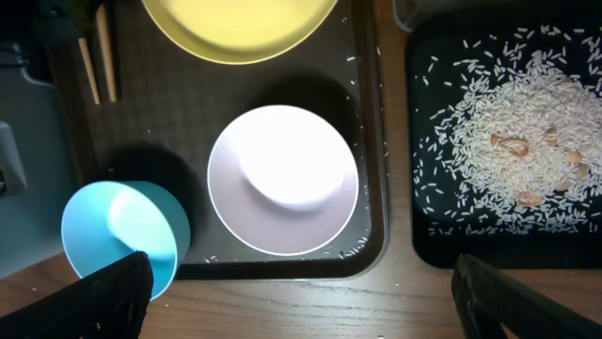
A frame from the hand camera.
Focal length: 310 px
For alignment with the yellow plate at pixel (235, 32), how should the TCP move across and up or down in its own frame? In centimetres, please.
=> Left by 5.6 centimeters, up by 6.9 centimeters.
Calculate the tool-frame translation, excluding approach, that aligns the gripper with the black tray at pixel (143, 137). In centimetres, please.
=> Left by 15.5 centimeters, down by 2.7 centimeters.
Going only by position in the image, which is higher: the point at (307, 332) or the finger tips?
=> The finger tips.
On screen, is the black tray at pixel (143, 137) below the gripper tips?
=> No.
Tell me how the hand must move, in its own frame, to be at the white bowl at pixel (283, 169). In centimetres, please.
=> Left by 1.4 centimeters, down by 4.6 centimeters, forward by 18.0 centimeters.
